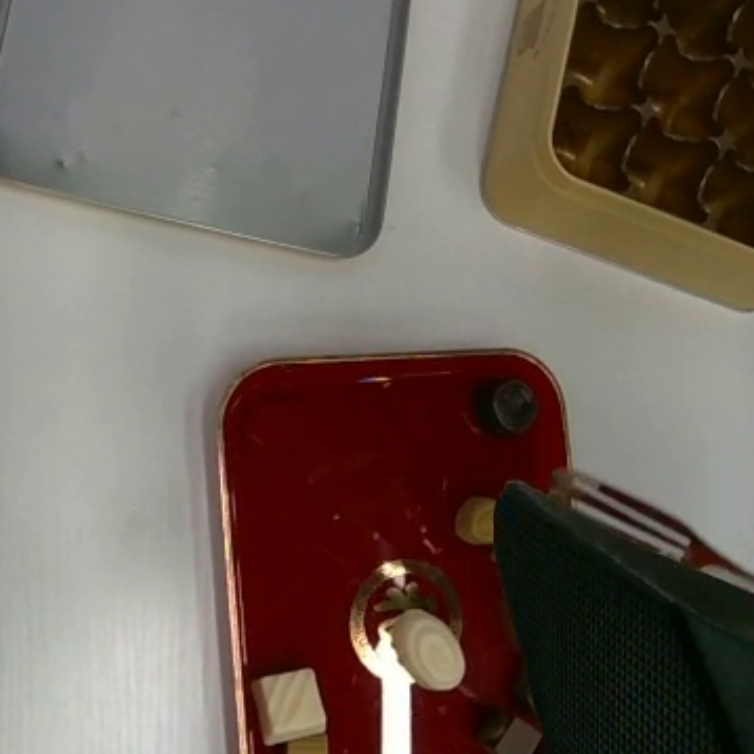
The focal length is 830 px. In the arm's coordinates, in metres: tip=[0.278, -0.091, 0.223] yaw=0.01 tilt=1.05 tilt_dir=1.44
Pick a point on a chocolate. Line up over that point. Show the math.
Chocolate: at (288, 704)
Spot straight below the gripper: (127, 527)
Gap right in the picture ~ 0.066 m
Gap up in the picture ~ -0.073 m
Picture right, in the arm's axes = (cos(yaw), sin(yaw)) = (cos(0.01), sin(0.01)) = (1.000, 0.010)
Picture up, in the arm's axes = (-sin(yaw), cos(yaw)) = (-0.010, 1.000)
Move = gap right * picture right + gap up * picture up = 0.066 * (1.000, 0.010) + (-0.073) * (-0.010, 1.000) = (0.067, -0.072) m
Target = tip + move = (0.278, -0.091) + (0.067, -0.072) = (0.345, -0.163) m
Length of the move = sqrt(0.067**2 + (-0.072)**2) = 0.098 m
Lined up before moving (within 0.02 m)? 0.098 >= 0.02, so no
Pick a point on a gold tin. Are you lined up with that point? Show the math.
Gold tin: at (526, 133)
Spot straight below the gripper: (127, 527)
Gap right in the picture ~ 0.172 m
Gap up in the picture ~ 0.176 m
Picture right, in the arm's axes = (cos(yaw), sin(yaw)) = (cos(0.01), sin(0.01)) = (1.000, 0.010)
Picture up, in the arm's axes = (-sin(yaw), cos(yaw)) = (-0.010, 1.000)
Move = gap right * picture right + gap up * picture up = 0.172 * (1.000, 0.010) + 0.176 * (-0.010, 1.000) = (0.170, 0.178) m
Target = tip + move = (0.278, -0.091) + (0.170, 0.178) = (0.448, 0.087) m
Length of the move = sqrt(0.170**2 + 0.178**2) = 0.246 m
Lined up (within 0.02 m)? 0.246 >= 0.02, so no
